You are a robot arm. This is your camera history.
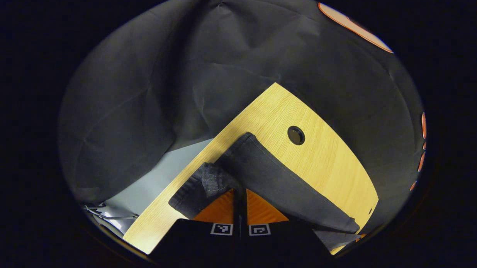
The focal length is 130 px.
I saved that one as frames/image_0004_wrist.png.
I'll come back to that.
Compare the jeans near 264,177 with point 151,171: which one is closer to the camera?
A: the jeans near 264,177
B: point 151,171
A: the jeans near 264,177
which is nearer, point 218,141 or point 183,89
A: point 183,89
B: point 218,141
B: point 218,141
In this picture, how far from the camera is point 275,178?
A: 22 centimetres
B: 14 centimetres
A: 22 centimetres
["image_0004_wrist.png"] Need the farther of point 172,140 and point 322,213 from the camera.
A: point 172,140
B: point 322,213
A: point 172,140
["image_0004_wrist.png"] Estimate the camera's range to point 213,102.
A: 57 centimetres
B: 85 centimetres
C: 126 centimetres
A: 57 centimetres
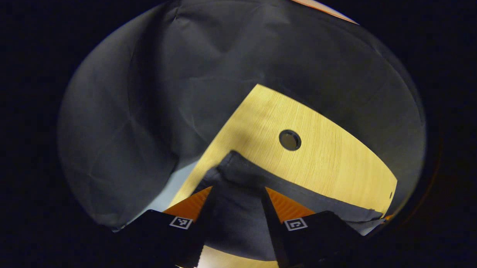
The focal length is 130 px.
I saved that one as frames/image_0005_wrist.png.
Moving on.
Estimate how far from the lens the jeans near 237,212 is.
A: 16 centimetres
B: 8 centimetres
A: 16 centimetres
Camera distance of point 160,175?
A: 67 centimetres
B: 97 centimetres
A: 67 centimetres
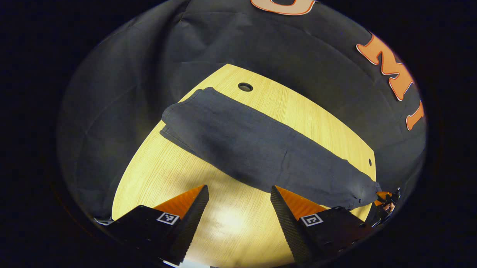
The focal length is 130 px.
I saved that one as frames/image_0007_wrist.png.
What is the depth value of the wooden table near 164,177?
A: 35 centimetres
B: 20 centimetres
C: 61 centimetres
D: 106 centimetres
B: 20 centimetres
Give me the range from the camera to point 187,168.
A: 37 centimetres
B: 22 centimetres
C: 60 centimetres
B: 22 centimetres
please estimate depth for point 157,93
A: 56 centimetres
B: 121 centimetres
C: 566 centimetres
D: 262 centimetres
A: 56 centimetres
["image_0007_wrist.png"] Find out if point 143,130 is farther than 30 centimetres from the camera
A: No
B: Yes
B: Yes
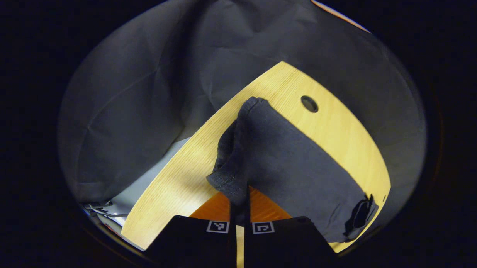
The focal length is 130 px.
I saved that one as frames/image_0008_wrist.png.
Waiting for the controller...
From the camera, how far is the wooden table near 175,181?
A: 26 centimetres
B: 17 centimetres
B: 17 centimetres
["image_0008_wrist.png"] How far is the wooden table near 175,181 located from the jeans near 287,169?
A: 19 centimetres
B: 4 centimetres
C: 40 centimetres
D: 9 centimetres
A: 19 centimetres
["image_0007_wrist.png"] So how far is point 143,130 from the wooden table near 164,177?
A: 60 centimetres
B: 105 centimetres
A: 60 centimetres
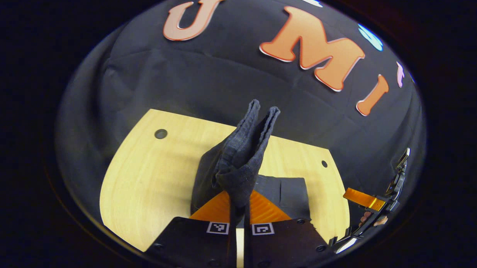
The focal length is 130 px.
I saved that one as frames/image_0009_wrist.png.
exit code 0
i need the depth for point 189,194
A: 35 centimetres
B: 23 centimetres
A: 35 centimetres
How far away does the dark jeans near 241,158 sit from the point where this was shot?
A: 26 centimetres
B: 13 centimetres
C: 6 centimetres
B: 13 centimetres
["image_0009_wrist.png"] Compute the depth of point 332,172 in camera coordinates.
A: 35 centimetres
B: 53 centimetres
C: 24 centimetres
B: 53 centimetres
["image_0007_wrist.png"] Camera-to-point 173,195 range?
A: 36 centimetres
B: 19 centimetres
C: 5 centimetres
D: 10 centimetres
B: 19 centimetres
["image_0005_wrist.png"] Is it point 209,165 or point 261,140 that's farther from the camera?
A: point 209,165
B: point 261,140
B: point 261,140
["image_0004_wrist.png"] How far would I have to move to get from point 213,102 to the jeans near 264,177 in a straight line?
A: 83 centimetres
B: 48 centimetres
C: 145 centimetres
B: 48 centimetres
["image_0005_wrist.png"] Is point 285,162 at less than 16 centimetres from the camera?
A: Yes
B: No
B: No
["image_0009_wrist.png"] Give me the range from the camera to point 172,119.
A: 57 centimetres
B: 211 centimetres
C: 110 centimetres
A: 57 centimetres
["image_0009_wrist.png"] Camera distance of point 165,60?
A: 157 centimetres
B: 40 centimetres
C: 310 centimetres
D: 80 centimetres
B: 40 centimetres
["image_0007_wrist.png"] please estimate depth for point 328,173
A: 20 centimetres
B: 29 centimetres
B: 29 centimetres
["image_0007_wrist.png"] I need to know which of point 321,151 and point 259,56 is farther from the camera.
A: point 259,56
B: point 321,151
A: point 259,56
